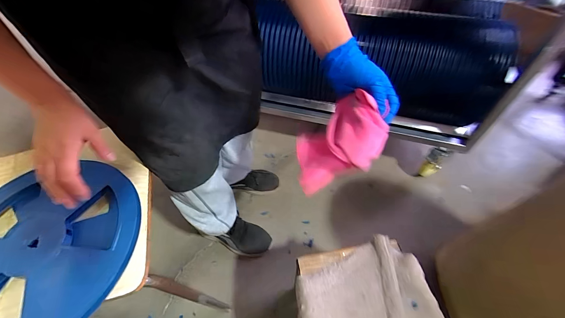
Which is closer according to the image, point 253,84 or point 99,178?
point 99,178

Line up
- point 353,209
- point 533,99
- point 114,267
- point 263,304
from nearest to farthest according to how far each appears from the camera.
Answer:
point 114,267
point 263,304
point 353,209
point 533,99

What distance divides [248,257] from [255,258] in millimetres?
30

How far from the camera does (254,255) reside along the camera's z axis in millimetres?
790

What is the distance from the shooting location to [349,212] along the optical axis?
1.040 m

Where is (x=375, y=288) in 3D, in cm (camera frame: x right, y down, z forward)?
(18.2, 25.5, 50.4)

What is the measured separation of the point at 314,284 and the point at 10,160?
0.708 metres

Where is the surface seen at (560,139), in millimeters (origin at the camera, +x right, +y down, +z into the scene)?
(1164, -80, 1074)

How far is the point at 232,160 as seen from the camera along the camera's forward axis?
789mm

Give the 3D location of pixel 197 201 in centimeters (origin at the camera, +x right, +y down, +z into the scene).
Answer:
(-21.6, 10.7, 64.8)

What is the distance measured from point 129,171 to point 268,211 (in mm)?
515

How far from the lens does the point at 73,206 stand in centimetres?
38.8

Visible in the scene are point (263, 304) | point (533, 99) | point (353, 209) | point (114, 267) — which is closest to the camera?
point (114, 267)

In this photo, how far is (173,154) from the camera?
0.531 m

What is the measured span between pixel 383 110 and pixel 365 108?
0.099ft

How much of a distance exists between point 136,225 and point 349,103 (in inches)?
16.03

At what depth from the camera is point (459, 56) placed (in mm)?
801

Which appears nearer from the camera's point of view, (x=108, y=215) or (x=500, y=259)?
(x=108, y=215)

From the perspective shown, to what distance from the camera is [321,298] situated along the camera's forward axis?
0.490m

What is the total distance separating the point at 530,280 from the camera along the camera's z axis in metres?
0.603

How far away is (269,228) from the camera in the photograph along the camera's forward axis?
894 mm

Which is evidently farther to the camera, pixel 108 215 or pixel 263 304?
pixel 263 304

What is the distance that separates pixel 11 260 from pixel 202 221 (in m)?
0.366
